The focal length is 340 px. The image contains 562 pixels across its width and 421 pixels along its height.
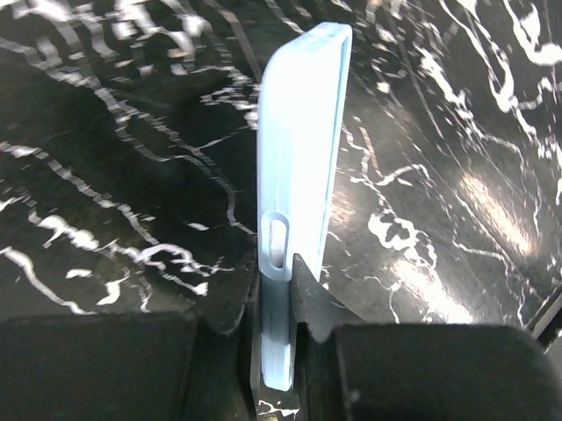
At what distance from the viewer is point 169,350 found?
3.9 cm

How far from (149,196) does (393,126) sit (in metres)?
0.157

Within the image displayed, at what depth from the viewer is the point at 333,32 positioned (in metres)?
0.123

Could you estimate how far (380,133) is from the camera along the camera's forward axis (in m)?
0.221

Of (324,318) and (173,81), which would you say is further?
(173,81)

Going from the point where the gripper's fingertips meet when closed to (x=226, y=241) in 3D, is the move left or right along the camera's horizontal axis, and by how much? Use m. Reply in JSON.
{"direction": "left", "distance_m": 0.032}

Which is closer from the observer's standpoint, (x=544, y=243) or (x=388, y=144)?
(x=388, y=144)

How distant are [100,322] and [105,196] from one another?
0.168 metres

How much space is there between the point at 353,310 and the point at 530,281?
0.296 metres

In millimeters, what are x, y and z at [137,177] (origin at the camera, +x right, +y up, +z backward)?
(-78, 20, -185)

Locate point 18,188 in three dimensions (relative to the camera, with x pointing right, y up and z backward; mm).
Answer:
(-132, 13, -169)

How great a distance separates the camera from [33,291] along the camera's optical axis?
182mm

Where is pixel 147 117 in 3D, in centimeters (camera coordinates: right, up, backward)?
(-7.1, 5.1, -17.9)

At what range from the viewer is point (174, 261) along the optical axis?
20.1 centimetres

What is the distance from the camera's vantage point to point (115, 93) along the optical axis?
0.172 meters

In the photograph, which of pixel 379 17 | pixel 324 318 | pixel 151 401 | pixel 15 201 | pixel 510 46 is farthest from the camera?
pixel 510 46

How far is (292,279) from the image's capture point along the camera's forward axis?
11.2cm

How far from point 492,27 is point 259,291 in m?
0.239

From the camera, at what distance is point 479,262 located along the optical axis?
0.273 meters

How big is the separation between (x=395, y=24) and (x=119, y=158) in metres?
0.180

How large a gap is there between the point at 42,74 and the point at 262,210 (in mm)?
142

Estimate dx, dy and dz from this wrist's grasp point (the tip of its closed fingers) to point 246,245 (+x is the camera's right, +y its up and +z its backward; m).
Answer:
(-0.020, 0.000, -0.062)

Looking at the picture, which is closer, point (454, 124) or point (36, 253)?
point (36, 253)

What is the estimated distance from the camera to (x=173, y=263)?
201 mm

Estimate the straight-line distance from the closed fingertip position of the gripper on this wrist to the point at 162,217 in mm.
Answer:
81

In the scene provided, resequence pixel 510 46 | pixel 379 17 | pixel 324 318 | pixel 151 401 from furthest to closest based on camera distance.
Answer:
pixel 510 46, pixel 379 17, pixel 324 318, pixel 151 401

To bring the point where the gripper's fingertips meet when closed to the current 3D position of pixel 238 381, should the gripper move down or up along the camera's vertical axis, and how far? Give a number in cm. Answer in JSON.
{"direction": "down", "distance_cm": 1.8}
